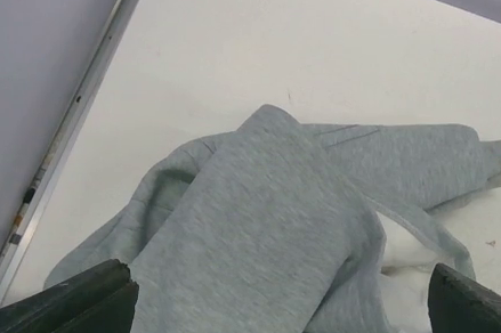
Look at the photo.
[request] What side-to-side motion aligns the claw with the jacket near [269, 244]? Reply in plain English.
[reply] The side offset from the fingertips to the jacket near [269, 244] works out to 0.015 m left.
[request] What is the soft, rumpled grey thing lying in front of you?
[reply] A piece of grey fabric, likely a garment
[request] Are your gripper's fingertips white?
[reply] No, the fingertips are black.
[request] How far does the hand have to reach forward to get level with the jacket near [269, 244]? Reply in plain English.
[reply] Moving straight along its axis, the tool tip reaches the level of the jacket near [269, 244] after 0.139 m.
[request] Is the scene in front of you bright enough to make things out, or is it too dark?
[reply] It is bright enough to make things out clearly.
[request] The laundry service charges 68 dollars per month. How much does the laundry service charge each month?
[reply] 68 dollars
